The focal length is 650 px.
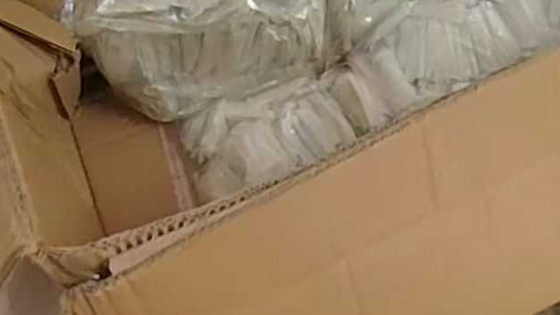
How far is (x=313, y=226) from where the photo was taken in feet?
1.359

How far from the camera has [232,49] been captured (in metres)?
0.605

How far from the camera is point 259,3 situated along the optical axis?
58.3cm

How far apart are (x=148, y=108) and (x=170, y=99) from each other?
0.027 meters

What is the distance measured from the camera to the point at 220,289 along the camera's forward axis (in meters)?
0.413

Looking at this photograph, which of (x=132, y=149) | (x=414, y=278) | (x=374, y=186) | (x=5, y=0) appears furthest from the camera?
(x=132, y=149)

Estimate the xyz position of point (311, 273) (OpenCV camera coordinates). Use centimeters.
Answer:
(2.1, 7.7, 43.3)

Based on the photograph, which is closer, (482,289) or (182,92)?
(482,289)

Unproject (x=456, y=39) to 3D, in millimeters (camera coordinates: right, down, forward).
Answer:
(157, -106, 589)

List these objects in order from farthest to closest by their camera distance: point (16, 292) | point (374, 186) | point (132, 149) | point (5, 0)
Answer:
1. point (132, 149)
2. point (16, 292)
3. point (5, 0)
4. point (374, 186)

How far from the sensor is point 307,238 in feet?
1.370

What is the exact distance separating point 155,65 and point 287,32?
127 millimetres

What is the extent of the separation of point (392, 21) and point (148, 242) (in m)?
0.346

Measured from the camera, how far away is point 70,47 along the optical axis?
581 mm

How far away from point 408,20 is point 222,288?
12.78 inches

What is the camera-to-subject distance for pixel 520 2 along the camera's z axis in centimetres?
58.6

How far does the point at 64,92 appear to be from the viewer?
61.4 cm

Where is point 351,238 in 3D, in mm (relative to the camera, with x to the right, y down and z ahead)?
(47, 53, 431)

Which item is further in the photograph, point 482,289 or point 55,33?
point 55,33

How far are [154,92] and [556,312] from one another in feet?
1.382

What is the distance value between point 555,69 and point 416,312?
198 mm

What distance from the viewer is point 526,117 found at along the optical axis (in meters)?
0.439

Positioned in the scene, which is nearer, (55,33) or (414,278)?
(414,278)
